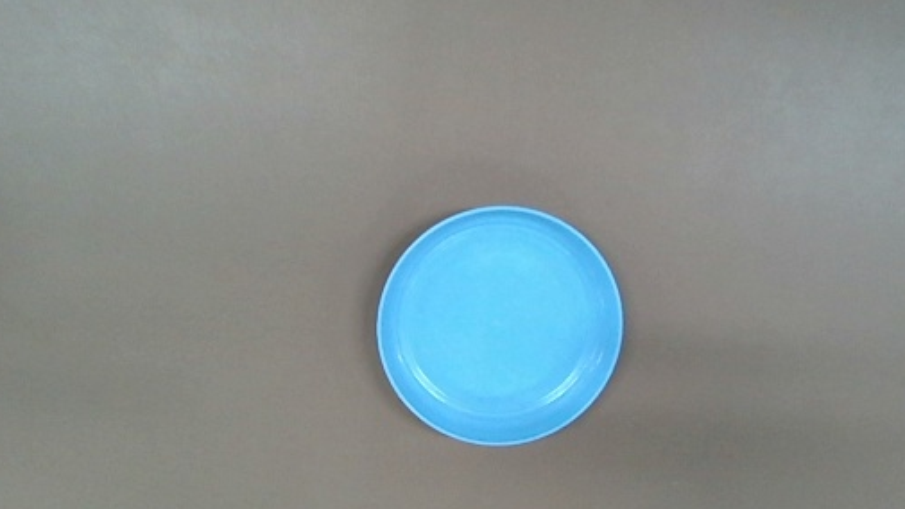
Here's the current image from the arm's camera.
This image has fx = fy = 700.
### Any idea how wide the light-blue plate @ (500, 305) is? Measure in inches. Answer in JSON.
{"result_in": 7.8}

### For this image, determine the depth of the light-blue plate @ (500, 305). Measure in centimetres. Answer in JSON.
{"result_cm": 57.1}

